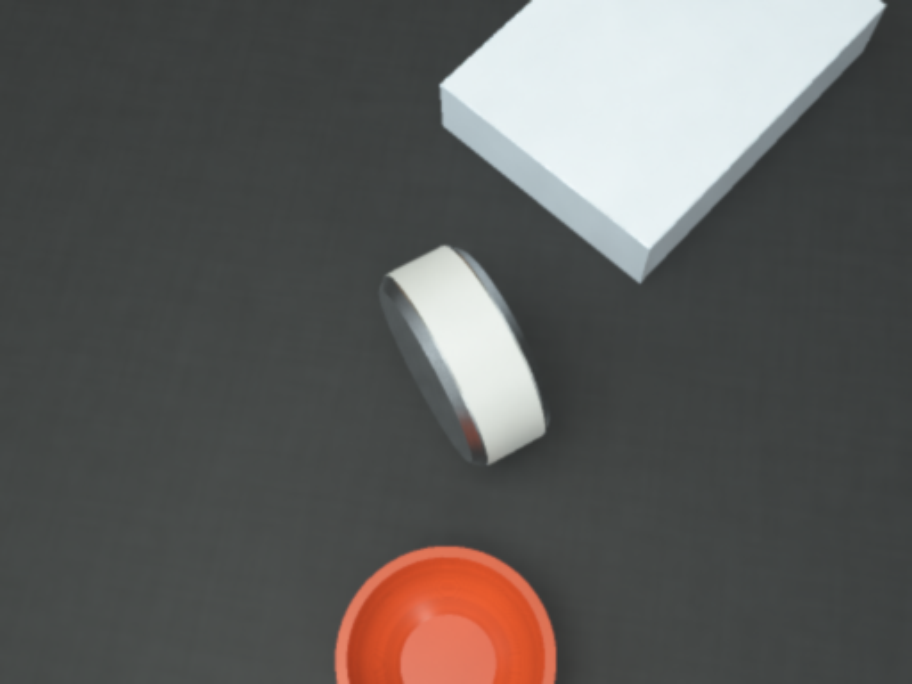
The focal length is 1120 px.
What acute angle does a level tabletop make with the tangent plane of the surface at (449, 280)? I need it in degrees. 21 deg
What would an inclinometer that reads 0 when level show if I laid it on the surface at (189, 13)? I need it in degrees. 0 deg
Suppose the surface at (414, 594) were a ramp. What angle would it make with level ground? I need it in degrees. 47 deg
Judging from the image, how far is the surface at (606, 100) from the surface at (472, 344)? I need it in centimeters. 15.3 cm
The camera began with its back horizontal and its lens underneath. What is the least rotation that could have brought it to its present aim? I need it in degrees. 21 deg
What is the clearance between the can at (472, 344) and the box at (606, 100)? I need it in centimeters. 6.1 cm
